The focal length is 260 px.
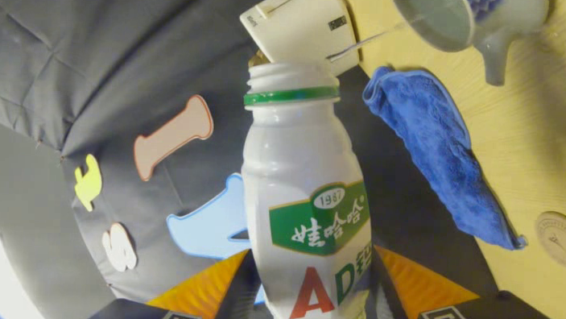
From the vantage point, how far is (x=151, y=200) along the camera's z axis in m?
0.78

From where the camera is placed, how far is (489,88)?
0.18 metres

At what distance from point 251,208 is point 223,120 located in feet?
1.98

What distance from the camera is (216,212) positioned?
673 millimetres

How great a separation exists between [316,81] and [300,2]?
33.5 centimetres

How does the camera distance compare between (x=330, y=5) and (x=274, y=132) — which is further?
(x=330, y=5)

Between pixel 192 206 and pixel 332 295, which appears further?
pixel 192 206

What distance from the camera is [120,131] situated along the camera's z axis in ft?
2.79

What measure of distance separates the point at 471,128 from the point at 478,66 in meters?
0.12

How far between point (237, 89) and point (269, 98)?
0.60m

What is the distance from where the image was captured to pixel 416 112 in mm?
354

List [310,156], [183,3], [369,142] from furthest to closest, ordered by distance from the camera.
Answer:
[183,3]
[369,142]
[310,156]

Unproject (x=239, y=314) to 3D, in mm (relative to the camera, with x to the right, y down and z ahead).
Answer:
(-21, 78, 94)

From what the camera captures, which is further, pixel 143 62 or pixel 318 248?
pixel 143 62

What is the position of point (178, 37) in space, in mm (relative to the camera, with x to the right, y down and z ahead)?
(-364, -454, 724)

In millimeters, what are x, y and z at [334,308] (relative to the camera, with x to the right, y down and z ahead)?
(21, 78, 98)

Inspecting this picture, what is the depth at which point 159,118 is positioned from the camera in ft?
2.49

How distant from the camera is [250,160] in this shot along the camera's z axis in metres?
0.10

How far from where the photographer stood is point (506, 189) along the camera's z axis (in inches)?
9.51

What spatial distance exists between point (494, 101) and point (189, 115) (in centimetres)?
72.0

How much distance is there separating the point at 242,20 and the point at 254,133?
36.4 centimetres

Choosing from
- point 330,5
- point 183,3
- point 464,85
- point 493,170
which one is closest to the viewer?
point 464,85

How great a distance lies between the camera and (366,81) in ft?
1.78
